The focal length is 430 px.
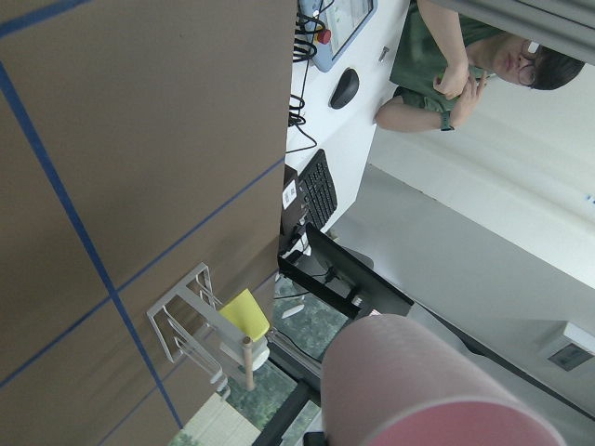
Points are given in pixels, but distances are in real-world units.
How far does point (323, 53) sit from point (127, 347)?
77.5 centimetres

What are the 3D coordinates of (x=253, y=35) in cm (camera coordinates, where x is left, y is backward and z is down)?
(6.2, -59.9, -26.3)

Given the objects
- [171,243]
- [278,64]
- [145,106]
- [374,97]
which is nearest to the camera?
[145,106]

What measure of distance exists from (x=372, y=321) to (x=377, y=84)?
52.57 inches

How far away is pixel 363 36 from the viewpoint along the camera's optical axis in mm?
1148

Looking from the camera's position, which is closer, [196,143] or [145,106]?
[145,106]

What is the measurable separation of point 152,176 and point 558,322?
219.9 cm

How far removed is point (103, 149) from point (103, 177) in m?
0.042

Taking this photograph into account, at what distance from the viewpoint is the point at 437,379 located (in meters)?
0.164

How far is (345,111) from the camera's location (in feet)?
4.442

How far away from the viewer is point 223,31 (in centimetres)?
54.9

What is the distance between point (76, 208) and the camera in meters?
0.529

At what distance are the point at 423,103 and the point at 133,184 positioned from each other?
122.2cm

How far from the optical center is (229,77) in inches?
23.86

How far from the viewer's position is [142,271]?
2.370 ft

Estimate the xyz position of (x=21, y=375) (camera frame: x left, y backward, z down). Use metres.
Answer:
(0.412, -0.642, 0.225)

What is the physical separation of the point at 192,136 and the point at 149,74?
13.1 cm

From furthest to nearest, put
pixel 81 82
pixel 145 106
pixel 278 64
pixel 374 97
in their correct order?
pixel 374 97 > pixel 278 64 > pixel 145 106 > pixel 81 82

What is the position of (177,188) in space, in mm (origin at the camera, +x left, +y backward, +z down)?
(187, -669, -58)

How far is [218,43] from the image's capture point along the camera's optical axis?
1.812 feet

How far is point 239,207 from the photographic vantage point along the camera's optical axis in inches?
34.32

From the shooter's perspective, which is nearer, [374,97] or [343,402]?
[343,402]

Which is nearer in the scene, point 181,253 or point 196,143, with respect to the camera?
point 196,143
